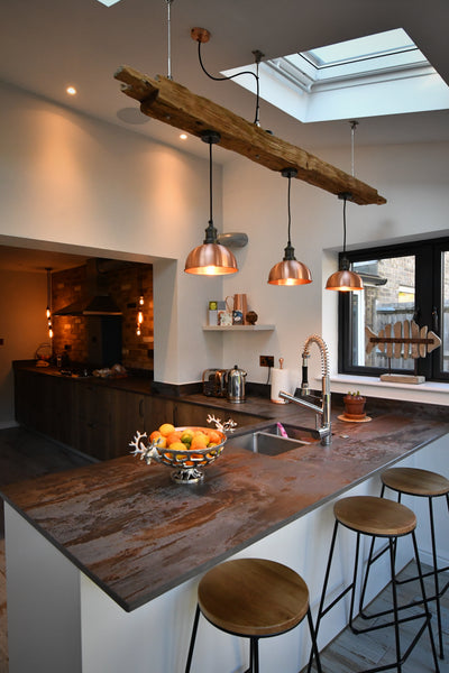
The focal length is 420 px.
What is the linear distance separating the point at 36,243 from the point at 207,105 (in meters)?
1.77

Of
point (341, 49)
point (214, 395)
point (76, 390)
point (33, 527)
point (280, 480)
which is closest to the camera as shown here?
point (33, 527)

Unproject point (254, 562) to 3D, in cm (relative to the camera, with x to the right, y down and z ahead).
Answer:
(10, 76, 141)

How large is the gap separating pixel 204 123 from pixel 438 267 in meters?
2.02

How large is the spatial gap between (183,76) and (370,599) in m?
3.04

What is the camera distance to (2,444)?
5.48m

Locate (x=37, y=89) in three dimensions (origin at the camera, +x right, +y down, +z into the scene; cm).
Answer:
(-119, -157, 267)

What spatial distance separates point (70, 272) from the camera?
6609mm

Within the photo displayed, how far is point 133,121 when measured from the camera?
3107 millimetres

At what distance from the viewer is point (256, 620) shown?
113 centimetres

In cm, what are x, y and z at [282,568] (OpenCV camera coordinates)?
(19, 77, 138)

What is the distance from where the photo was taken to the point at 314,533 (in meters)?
1.87

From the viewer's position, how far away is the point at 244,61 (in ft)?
6.89

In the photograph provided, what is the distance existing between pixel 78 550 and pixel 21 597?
56cm

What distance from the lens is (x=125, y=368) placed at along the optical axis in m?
5.36

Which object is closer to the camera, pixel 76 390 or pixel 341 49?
pixel 341 49

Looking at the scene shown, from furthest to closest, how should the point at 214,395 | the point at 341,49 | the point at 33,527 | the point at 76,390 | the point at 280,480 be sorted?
the point at 76,390
the point at 214,395
the point at 341,49
the point at 280,480
the point at 33,527

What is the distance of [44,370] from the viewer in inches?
235

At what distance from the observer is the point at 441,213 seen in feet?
8.79

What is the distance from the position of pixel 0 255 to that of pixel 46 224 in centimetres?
302

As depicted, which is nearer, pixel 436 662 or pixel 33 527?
pixel 33 527

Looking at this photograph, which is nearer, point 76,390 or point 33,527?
point 33,527

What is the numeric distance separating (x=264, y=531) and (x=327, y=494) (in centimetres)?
39
